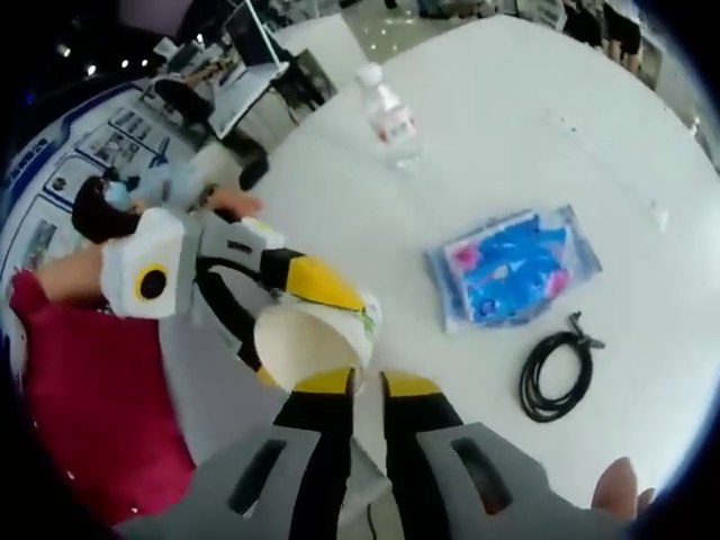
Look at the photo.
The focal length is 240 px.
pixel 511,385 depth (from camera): 21 cm
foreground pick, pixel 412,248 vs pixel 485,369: Pixel 485,369
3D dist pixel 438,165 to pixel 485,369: 29 cm
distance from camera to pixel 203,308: 16 cm
